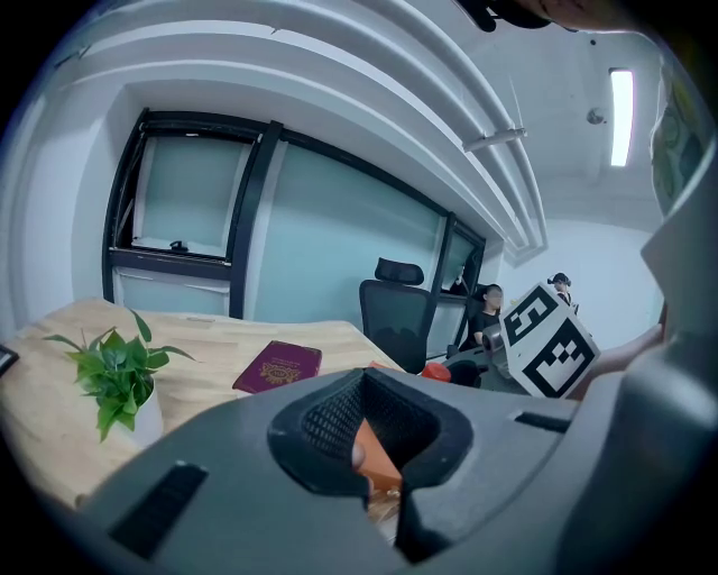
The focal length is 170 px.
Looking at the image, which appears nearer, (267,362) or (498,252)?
(267,362)

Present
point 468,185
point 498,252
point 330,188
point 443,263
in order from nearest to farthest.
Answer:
point 330,188 → point 468,185 → point 443,263 → point 498,252

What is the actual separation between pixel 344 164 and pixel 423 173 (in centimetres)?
55.0

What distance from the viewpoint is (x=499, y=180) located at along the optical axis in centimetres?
101.5

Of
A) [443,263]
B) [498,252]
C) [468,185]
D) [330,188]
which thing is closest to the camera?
[330,188]

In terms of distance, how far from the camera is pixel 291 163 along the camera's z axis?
870 millimetres

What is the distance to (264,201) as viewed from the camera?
0.857 meters

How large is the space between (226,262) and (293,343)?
62.6 cm

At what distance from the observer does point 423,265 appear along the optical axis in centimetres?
160.3

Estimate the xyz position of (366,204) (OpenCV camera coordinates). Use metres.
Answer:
(0.038, -0.602, 1.173)

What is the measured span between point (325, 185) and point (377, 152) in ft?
1.297

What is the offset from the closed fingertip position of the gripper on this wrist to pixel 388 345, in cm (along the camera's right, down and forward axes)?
(15.5, 29.4, 85.3)

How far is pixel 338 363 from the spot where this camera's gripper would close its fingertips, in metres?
0.456

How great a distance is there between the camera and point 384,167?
106.7 centimetres

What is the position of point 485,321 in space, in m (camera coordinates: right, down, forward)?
(1.107, 0.314, 1.301)

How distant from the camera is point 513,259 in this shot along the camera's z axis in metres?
2.208

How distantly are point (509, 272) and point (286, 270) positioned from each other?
3.052 metres

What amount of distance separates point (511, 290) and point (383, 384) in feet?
11.149

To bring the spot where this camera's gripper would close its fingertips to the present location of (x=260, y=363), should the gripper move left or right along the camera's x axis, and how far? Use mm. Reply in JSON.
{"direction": "left", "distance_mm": 251}

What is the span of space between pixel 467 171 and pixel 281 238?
59.45 inches

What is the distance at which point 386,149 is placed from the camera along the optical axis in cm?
85.4

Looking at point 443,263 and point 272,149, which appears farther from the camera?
point 443,263

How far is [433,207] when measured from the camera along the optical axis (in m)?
1.437

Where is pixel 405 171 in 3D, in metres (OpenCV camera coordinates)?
(0.316, -0.823, 1.051)

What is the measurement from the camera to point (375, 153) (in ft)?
2.997

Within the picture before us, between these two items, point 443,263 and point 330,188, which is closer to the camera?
point 330,188

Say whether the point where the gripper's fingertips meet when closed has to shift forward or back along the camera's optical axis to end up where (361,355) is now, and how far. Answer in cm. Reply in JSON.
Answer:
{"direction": "forward", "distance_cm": 48.5}
